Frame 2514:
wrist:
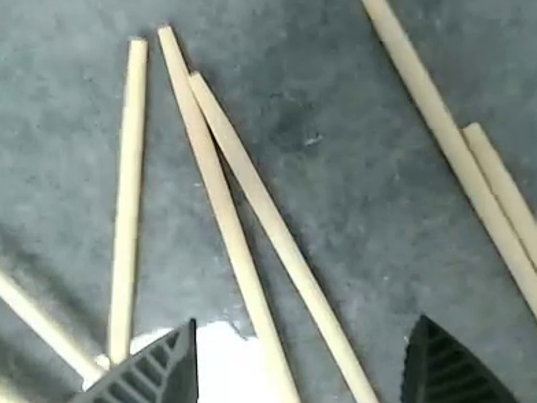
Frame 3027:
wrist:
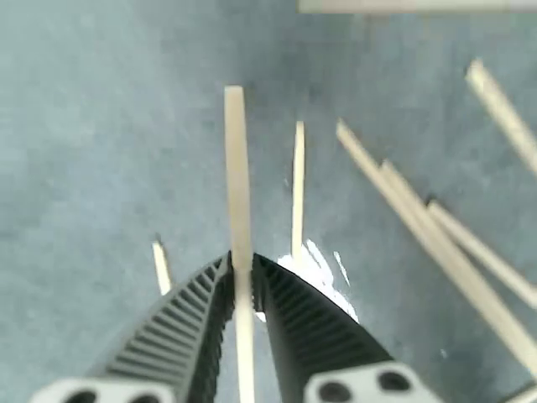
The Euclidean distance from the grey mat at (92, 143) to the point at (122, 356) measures 6.6 inches.
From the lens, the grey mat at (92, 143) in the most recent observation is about 8.7 inches away.
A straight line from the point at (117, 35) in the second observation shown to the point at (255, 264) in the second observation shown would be 6.0 inches long.
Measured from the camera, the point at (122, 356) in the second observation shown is 3.3 inches away.
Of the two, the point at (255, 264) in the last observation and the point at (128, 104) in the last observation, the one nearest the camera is the point at (255, 264) in the last observation.
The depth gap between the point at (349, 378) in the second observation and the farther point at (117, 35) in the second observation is 5.1 inches.
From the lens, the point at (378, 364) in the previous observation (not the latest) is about 6.7 inches away.
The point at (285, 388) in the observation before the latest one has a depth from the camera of 6.7 inches.
